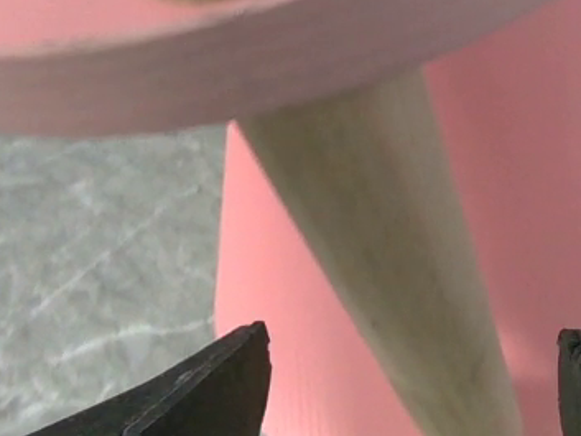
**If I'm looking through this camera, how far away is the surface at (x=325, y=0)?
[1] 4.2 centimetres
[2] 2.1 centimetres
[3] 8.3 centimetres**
3

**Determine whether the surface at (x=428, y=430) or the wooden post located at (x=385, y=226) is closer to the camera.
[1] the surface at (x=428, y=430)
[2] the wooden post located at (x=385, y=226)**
2

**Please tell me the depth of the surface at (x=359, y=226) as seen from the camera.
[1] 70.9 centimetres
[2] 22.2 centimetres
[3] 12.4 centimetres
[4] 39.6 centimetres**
3

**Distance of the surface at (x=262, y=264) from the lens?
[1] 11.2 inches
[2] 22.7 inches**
1

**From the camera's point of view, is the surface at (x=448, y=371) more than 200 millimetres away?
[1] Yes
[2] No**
2

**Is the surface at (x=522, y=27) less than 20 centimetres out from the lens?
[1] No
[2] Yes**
1

